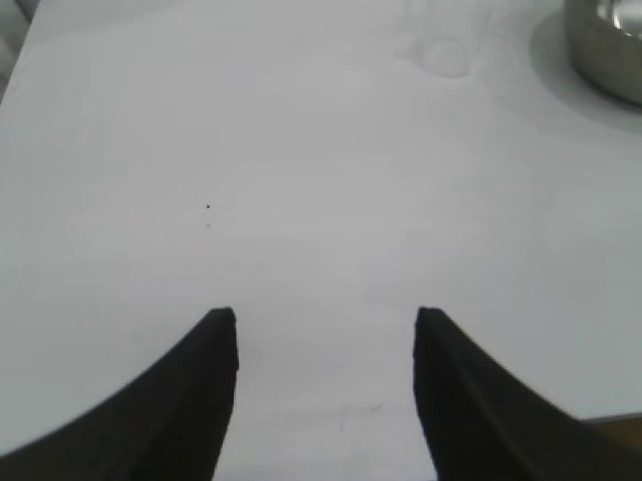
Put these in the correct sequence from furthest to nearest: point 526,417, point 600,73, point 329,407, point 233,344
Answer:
point 600,73 → point 329,407 → point 233,344 → point 526,417

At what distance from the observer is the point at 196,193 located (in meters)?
0.45

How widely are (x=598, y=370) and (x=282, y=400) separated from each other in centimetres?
21.3

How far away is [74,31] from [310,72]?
27.3cm

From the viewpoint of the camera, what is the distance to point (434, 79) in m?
0.53

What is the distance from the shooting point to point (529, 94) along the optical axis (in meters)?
0.51

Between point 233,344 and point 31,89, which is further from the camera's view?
point 31,89

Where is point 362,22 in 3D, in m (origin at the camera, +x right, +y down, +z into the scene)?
(0.039, -0.230, 0.584)

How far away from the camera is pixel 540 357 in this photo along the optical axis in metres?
0.36

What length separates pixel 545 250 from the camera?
407 millimetres

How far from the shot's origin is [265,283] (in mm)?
397

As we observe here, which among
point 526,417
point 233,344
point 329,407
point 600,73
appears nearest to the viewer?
point 526,417

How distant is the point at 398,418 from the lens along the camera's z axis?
33.7cm

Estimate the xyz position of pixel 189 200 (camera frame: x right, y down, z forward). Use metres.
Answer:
(-0.118, -0.022, 0.445)

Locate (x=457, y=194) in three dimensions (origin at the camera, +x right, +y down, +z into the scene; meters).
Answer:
(0.111, -0.027, 0.441)

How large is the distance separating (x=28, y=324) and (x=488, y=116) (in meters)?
0.43

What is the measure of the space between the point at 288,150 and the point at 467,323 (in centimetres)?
22.0

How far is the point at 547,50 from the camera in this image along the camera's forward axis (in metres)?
0.55

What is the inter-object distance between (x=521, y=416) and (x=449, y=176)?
0.39 metres

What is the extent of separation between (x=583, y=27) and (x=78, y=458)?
527 mm

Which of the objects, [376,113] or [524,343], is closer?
[524,343]

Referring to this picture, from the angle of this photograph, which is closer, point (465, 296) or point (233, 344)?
point (233, 344)

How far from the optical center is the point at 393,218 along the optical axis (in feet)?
1.41
